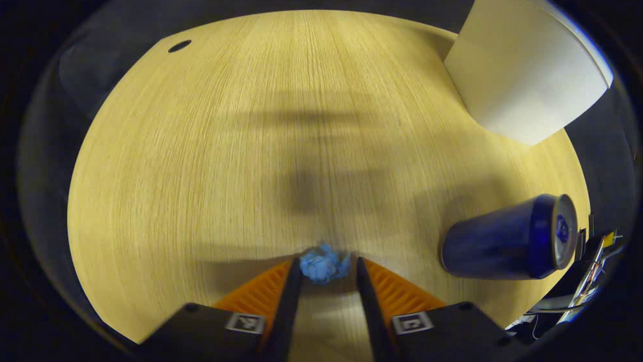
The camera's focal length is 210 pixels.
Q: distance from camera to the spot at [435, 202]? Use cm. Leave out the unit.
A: 16.1
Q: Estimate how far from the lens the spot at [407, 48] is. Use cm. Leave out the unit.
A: 23.4
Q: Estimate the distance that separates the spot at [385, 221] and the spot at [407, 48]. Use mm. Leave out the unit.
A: 289
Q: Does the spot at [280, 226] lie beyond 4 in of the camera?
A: yes
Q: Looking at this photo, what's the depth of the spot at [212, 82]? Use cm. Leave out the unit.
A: 18.2
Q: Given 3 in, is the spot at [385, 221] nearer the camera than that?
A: no
